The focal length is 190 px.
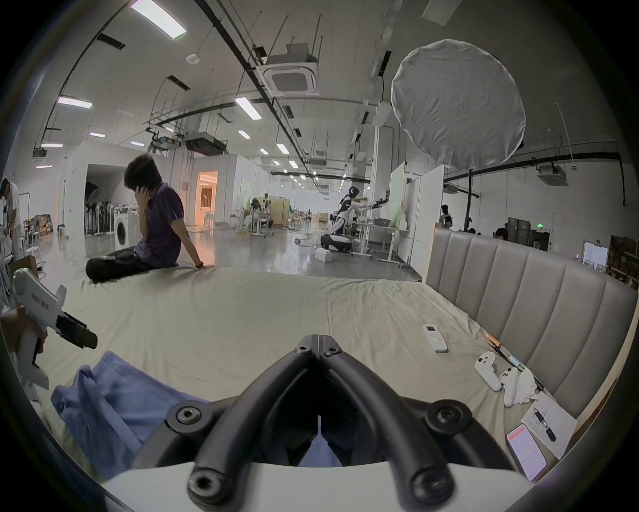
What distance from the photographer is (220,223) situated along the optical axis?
609.2 cm

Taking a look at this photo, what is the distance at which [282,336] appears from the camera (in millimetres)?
503

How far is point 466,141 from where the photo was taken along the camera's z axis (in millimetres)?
760

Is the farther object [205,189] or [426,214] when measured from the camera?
[205,189]

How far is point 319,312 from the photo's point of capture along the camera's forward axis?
66.7 cm

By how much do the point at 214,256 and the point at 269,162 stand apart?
4805mm

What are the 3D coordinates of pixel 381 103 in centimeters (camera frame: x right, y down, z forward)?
(136.2, -334.3, 311.9)

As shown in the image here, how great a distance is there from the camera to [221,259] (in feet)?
9.71

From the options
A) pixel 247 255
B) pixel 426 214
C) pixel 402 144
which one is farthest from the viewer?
pixel 402 144

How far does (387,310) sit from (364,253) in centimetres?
363.4

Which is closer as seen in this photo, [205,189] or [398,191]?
[398,191]

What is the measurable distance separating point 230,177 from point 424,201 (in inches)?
238.08

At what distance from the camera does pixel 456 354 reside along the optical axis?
42.3cm

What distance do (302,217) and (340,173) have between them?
7.247 ft

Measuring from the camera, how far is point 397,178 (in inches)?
154.02

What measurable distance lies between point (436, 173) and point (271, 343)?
311.0 centimetres

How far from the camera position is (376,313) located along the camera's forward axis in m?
0.68

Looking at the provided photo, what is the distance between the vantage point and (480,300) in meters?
0.58

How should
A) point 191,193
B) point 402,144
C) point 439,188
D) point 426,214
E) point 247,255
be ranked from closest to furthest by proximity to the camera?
point 439,188 < point 426,214 < point 247,255 < point 402,144 < point 191,193

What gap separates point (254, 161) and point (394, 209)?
5.39 m

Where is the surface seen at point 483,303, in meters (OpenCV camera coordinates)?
(0.657, 0.188, 0.555)

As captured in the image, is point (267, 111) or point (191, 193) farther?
point (191, 193)

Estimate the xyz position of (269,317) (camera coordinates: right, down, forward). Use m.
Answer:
(-0.165, 0.201, 0.594)
